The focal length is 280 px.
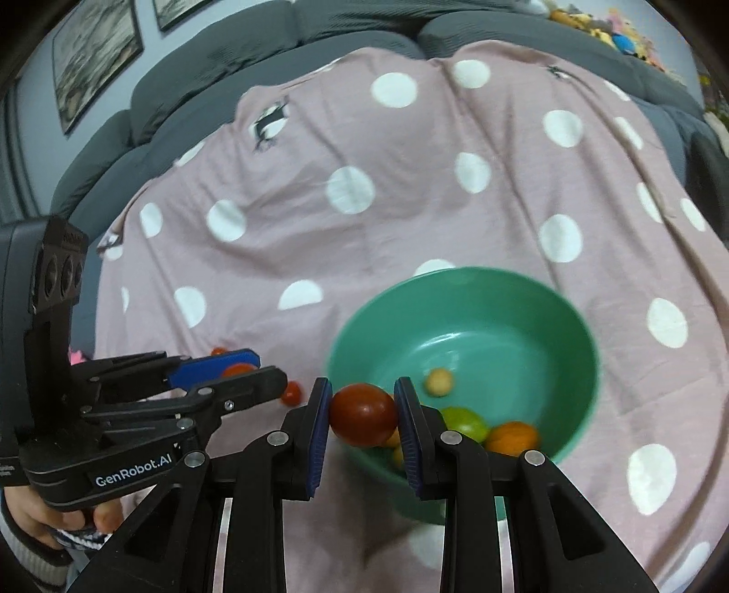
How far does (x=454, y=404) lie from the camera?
0.234 metres

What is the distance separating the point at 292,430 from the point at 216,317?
389mm

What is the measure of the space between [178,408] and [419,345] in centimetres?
23.3

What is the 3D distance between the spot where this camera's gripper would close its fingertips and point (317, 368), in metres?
0.187

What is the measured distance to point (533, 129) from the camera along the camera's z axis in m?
0.303

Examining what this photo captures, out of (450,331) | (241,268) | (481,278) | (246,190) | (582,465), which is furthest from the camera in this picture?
(241,268)

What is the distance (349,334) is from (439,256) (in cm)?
23.4

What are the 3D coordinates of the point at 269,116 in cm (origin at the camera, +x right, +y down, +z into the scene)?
(-14.9, -31.5, 35.1)

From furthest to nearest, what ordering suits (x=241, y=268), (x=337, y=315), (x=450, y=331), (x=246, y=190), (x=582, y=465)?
1. (x=241, y=268)
2. (x=246, y=190)
3. (x=337, y=315)
4. (x=450, y=331)
5. (x=582, y=465)

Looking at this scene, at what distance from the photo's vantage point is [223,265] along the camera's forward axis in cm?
42.8

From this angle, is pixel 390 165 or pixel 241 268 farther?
pixel 241 268

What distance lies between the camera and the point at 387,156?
1.177ft

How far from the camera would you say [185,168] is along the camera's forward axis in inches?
14.87

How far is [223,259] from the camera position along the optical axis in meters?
0.424

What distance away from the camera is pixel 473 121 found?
1.173 feet

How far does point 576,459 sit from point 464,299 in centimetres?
18.8

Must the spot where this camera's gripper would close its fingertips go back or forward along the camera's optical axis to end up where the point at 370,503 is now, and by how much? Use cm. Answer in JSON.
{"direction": "forward", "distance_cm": 4.5}

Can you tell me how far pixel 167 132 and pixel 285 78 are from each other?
33.5 centimetres

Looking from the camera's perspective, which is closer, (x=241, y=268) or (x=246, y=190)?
(x=246, y=190)

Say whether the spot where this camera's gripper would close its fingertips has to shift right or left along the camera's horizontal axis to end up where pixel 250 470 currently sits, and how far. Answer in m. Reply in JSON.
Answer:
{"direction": "left", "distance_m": 0.031}

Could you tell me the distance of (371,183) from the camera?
375mm

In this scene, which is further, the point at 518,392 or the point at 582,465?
the point at 518,392

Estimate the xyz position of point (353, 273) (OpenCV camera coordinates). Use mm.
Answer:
(-14, -60, 426)

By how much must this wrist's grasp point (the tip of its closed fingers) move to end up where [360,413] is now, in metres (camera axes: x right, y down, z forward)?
(-0.002, 0.002, -0.026)

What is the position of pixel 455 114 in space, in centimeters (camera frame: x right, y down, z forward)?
(15.3, -32.7, 36.0)

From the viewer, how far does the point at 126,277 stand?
40.1cm

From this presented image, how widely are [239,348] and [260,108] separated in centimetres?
40.5
